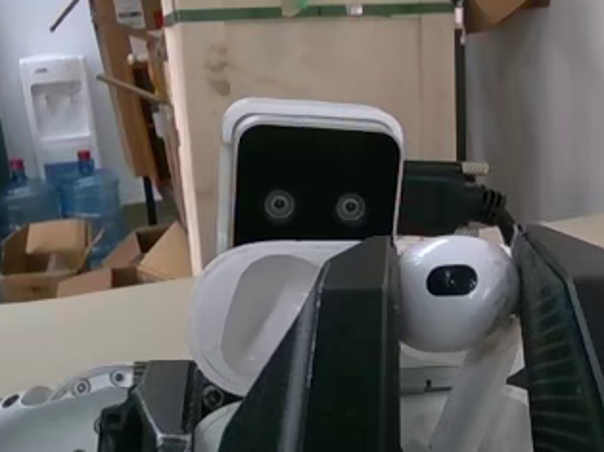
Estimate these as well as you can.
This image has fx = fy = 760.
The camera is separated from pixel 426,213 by twenty-one centimetres.
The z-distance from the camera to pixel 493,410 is eleven centimetres.
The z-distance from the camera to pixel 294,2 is one hundred seven centimetres.
